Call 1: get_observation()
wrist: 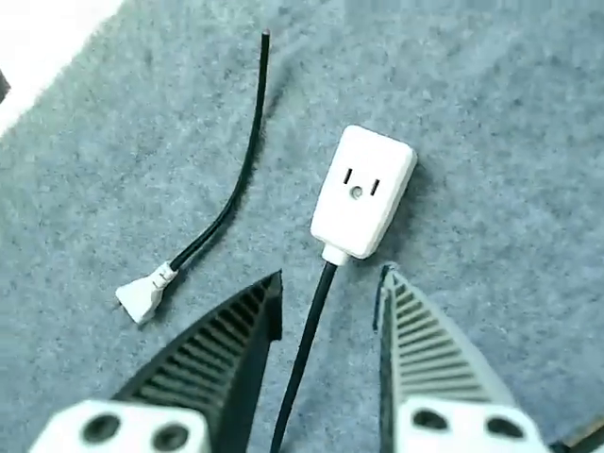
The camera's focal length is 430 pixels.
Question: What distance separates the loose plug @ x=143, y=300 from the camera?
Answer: approximately 9.3 inches

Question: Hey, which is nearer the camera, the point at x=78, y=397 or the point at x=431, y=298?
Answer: the point at x=431, y=298

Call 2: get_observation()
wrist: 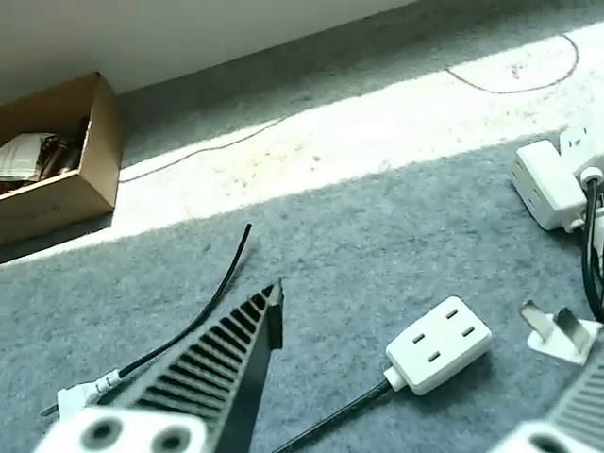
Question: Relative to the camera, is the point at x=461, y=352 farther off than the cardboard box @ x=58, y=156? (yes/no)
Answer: no

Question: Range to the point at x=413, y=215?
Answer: approximately 11.6 inches

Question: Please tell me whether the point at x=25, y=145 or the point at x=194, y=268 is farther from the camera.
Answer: the point at x=25, y=145

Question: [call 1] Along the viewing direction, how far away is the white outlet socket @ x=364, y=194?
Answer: approximately 6.8 inches

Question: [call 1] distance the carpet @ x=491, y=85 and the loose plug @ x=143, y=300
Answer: approximately 7.9 inches

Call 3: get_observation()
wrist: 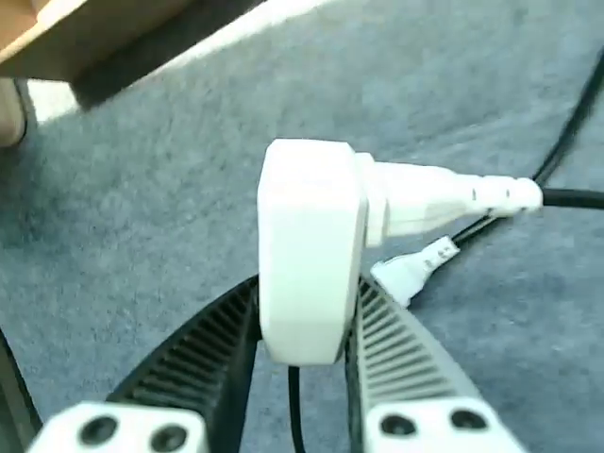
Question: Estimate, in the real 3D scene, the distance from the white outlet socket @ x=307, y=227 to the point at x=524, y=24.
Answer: approximately 5.7 inches

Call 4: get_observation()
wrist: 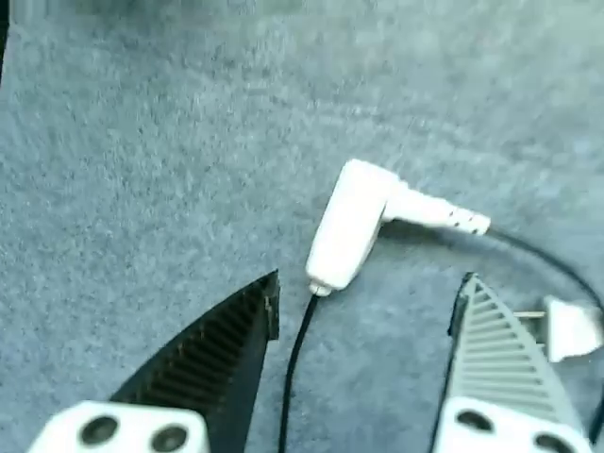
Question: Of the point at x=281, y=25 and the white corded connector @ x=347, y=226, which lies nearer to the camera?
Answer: the white corded connector @ x=347, y=226

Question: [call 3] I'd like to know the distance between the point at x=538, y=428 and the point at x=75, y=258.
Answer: approximately 11.3 inches

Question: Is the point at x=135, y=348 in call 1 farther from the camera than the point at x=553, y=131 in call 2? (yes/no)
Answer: no

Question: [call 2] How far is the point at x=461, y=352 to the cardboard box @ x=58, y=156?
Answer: approximately 16.3 inches

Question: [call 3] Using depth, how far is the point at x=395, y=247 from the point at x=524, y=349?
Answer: approximately 3.0 inches

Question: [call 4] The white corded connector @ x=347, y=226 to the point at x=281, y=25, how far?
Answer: approximately 3.9 inches

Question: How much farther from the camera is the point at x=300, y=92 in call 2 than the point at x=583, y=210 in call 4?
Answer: 9.5 inches

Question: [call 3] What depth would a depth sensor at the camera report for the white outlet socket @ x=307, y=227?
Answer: approximately 3.8 inches

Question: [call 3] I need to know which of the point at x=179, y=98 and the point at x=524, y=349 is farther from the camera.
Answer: the point at x=179, y=98

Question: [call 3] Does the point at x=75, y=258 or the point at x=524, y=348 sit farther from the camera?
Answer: the point at x=75, y=258

